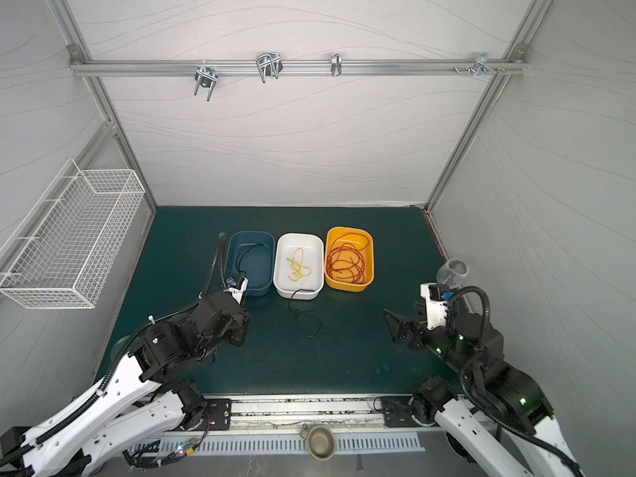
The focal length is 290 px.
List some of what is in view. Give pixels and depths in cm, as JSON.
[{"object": "black cable", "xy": [258, 243], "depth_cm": 110.0}, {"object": "red cable", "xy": [345, 259], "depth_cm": 106.8}, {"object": "yellow cable", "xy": [296, 262], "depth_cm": 101.9}, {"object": "yellow plastic bin", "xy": [349, 251], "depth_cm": 109.8}]
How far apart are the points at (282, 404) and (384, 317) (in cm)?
36.4
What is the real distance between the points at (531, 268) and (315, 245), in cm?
62.1
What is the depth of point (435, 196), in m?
1.205
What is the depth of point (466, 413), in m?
0.623
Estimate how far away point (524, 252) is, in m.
0.801
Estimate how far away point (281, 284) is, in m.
1.000
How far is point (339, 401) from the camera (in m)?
0.779
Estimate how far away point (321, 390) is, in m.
0.791
